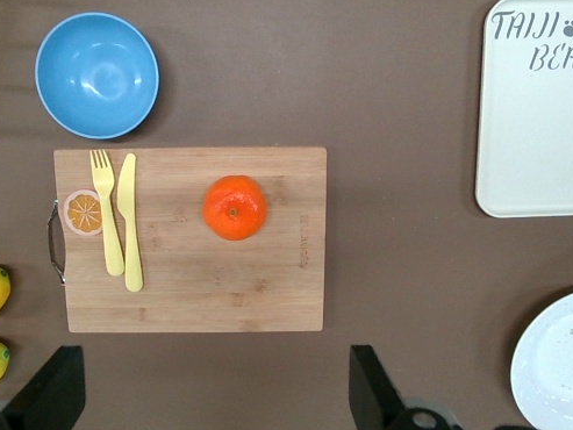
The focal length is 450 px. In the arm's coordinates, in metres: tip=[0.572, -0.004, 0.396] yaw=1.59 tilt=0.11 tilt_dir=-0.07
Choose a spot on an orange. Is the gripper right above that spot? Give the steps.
Orange: at (236, 206)
Spot straight below the gripper: (240, 178)
Gap right in the picture ≈ -0.004 m
Gap up in the picture ≈ -0.025 m
Picture right, in the arm's axes = (cos(yaw), sin(yaw)) = (cos(1.59), sin(1.59)) = (-0.019, 1.000)
Picture up, in the arm's axes = (-sin(yaw), cos(yaw)) = (-1.000, -0.019)
Move = gap right × picture right + gap up × picture up = -0.004 × (-0.019, 1.000) + (-0.025) × (-1.000, -0.019) = (0.025, -0.004) m
Goal = tip + move = (0.572, -0.004) + (0.025, -0.004) = (0.597, -0.008) m
Length of the move = √(0.025² + (-0.004)²) = 0.025 m
Lined up (within 0.02 m)? 0.025 ≥ 0.02, so no
